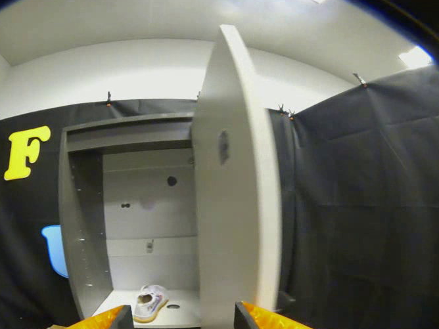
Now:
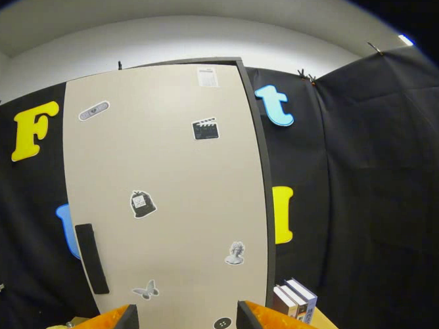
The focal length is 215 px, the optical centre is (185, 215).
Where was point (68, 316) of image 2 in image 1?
[46, 324]
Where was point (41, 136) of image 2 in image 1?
[32, 159]
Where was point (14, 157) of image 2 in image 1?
[7, 176]
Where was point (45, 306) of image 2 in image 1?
[26, 313]
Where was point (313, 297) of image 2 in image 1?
hidden
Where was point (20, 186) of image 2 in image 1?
[10, 203]
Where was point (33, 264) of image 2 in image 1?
[18, 275]
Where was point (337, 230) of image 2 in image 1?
[299, 261]
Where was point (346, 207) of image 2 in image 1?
[308, 241]
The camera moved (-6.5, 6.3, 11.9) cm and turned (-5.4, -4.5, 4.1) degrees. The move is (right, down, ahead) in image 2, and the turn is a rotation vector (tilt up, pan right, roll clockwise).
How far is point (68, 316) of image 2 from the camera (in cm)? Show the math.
Same point in image 1: (46, 324)
Lens distortion: too large to triangulate
Depth by eye ≈ 83.3 cm
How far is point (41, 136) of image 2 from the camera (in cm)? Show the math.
Same point in image 1: (32, 159)
Lens distortion: too large to triangulate
Depth by eye ≈ 72.6 cm
